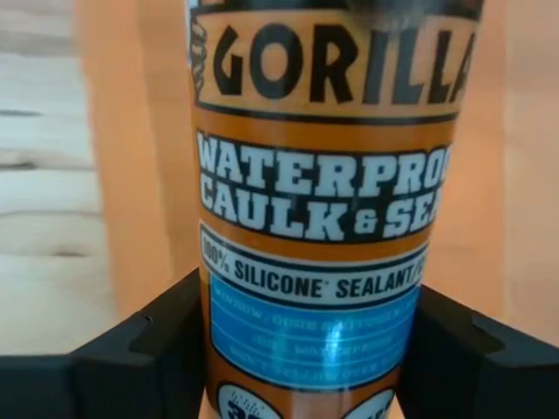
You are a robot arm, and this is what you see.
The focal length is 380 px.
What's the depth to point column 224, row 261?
I'd estimate 7 cm.
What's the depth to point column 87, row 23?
I'd estimate 14 cm.
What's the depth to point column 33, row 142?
I'd estimate 14 cm.
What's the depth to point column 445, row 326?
I'd estimate 7 cm.
